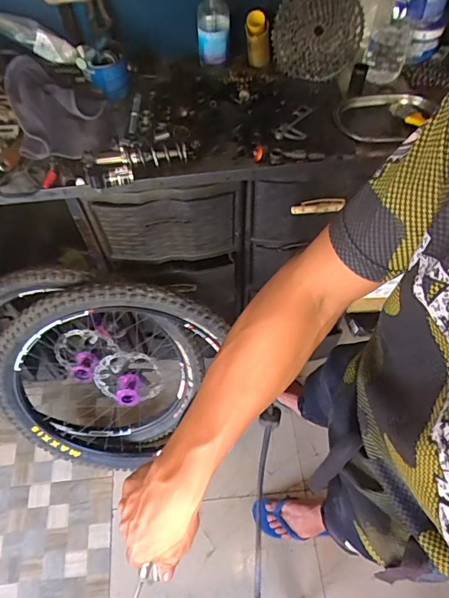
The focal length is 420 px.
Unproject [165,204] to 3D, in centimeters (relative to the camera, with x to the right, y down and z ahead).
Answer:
(-12.6, -20.2, 90.5)

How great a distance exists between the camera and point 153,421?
1330mm

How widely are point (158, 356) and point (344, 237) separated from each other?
902 mm

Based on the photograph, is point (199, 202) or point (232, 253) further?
point (232, 253)

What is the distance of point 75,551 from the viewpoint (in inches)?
49.10

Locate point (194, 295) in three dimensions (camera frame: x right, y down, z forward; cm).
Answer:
(-7.9, -0.9, 110.0)

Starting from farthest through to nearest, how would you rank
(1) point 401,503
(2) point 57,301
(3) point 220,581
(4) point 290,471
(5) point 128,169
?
(4) point 290,471 > (3) point 220,581 > (2) point 57,301 > (5) point 128,169 > (1) point 401,503

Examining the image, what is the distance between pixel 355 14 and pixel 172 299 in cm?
72.2

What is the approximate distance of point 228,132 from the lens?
0.884m

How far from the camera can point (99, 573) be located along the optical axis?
1.218 m

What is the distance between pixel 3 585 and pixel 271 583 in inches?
30.20

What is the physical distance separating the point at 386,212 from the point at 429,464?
0.600 feet

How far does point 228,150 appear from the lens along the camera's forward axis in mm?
881

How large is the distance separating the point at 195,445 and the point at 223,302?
783 mm

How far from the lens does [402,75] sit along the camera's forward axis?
0.967 meters

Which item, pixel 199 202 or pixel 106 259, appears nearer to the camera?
pixel 199 202

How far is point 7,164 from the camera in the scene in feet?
2.726

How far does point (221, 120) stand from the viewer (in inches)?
36.51

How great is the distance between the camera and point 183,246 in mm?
1021

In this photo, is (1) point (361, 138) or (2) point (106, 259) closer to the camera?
(1) point (361, 138)

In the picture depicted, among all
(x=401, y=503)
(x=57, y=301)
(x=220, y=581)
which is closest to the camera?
(x=401, y=503)

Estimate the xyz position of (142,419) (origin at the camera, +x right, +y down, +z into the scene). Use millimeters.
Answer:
(-268, 395, 1382)

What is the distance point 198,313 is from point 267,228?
0.255 m
